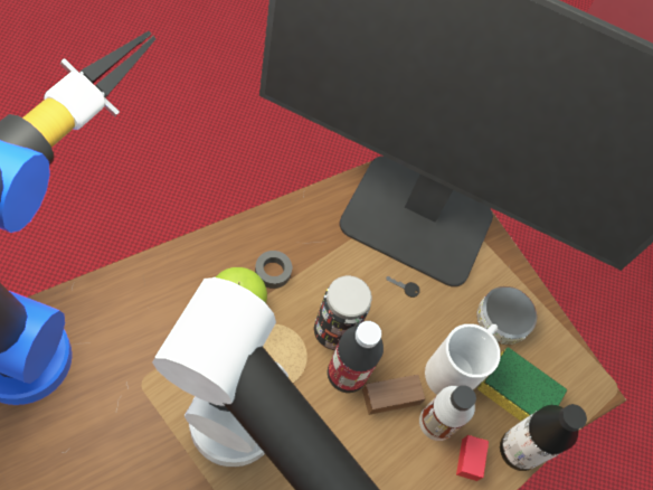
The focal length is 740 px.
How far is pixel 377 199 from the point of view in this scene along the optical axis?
1193 mm

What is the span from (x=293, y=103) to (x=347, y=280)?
0.286 meters

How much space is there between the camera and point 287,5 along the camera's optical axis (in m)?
0.940

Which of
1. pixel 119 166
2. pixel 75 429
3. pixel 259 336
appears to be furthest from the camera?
pixel 119 166

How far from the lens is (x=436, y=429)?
3.258ft

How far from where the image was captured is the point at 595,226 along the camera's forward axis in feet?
3.324

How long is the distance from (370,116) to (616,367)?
1369mm

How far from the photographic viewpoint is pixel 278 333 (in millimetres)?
1067

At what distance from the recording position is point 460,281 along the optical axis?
45.07 inches

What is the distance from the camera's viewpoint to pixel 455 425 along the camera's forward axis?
0.959 m

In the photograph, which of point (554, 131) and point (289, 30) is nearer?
point (554, 131)

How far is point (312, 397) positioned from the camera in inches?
40.74

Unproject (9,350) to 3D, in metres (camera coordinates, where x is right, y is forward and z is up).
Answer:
(-0.365, 0.862, -0.122)

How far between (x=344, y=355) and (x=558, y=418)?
0.898 feet

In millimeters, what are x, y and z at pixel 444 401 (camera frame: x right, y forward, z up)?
(152, 955, -201)

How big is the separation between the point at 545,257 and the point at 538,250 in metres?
0.030

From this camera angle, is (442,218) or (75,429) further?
(442,218)
